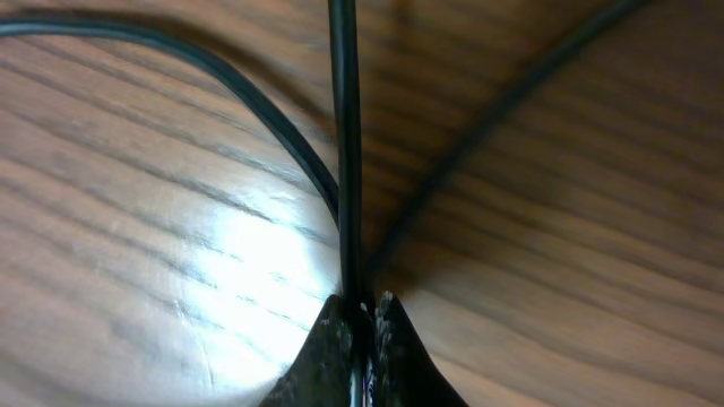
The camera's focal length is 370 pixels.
Q1. Could you estimate how far the spot at (312, 271) is from the camera? (in centimetres) No need to be exact.
A1. Roughly 10 cm.

Q2. Could you estimate how far the spot at (422, 61) is from the camera? (in centimetres) No need to be exact.
A2. Roughly 8 cm.

Q3. Could you estimate how far the spot at (406, 191) is from the camera? (in centimetres) No need to be exact.
A3. Roughly 9 cm.

Q4. Could you estimate how far the spot at (447, 183) is from the camera? (in centimetres) No need to be exact.
A4. Roughly 9 cm.

Q5. Could you estimate how far the spot at (295, 267) is from the camera? (in centimetres) No need to be exact.
A5. Roughly 10 cm.

Q6. Could you estimate how far the spot at (82, 175) is from the camera? (in centimetres) No need to be exact.
A6. Roughly 10 cm.

Q7. How far is the spot at (422, 61) away from the spot at (82, 175)? (in centimetres) No need to be exact.
A7. Roughly 9 cm.

Q8. camera to the spot at (596, 270) distance pls
(in centimetres) No need to be exact.
A8. Roughly 10 cm.

